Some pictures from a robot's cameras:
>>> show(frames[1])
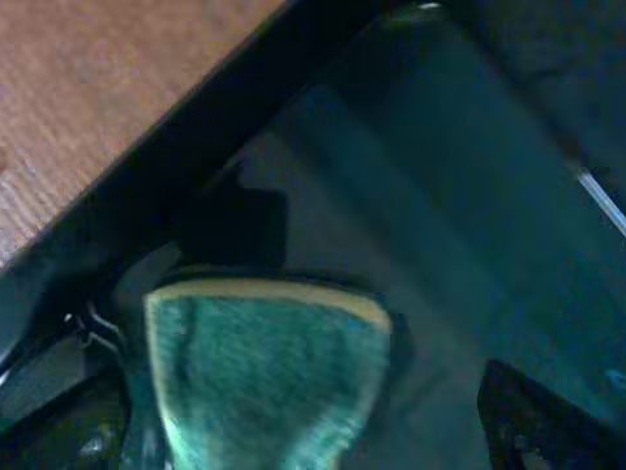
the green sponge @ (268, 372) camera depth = 10 cm.
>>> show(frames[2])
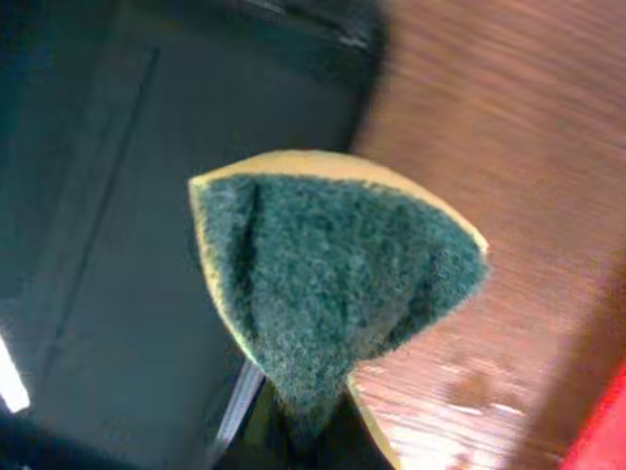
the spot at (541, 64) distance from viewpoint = 18 cm.
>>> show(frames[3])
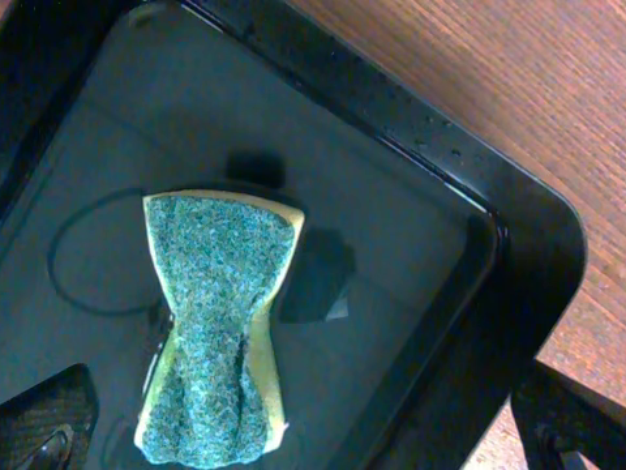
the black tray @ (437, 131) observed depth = 14 cm.
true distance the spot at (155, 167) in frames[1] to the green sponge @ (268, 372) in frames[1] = 5 cm.
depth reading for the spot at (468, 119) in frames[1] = 13 cm.
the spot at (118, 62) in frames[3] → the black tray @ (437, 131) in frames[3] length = 11 cm.
